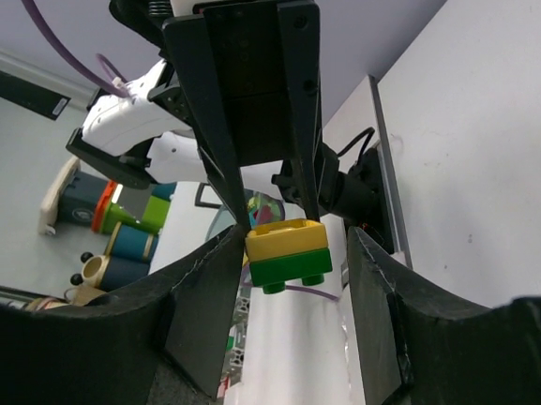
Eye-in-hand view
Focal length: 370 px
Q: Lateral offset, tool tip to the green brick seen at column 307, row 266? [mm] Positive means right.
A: 5
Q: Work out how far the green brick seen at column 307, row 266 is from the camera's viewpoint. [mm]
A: 147
